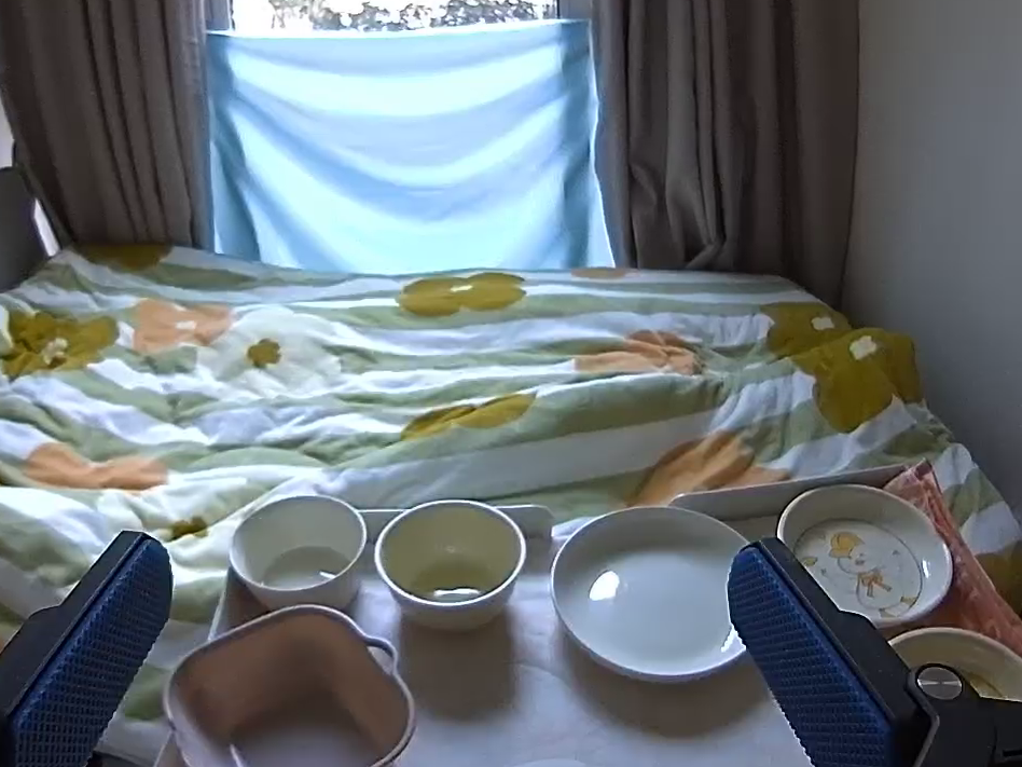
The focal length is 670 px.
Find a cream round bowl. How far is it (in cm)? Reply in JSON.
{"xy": [451, 562], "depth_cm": 52.3}
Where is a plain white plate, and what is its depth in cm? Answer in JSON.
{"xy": [653, 592], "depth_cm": 50.0}
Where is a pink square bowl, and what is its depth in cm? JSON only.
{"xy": [289, 711], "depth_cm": 41.3}
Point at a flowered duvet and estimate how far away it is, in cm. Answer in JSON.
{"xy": [368, 382], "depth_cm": 113.0}
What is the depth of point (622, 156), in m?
1.509
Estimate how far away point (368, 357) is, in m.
1.201
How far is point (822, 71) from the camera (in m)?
1.250
